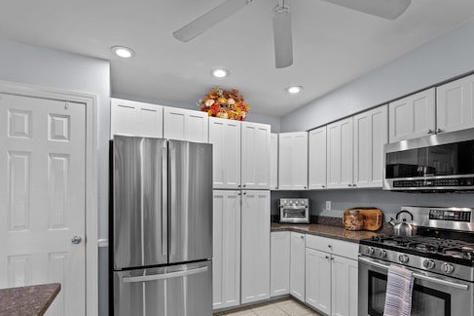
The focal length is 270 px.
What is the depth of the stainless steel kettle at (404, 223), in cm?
248.8
